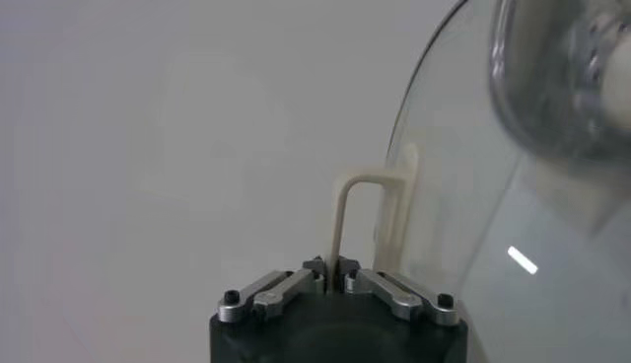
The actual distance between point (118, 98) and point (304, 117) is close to 30.4 centimetres.
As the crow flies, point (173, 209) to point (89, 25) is 31.0 centimetres.
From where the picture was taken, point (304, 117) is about 52.7 centimetres away.
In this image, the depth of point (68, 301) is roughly 58.8 centimetres.
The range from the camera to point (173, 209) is 55.6 centimetres.
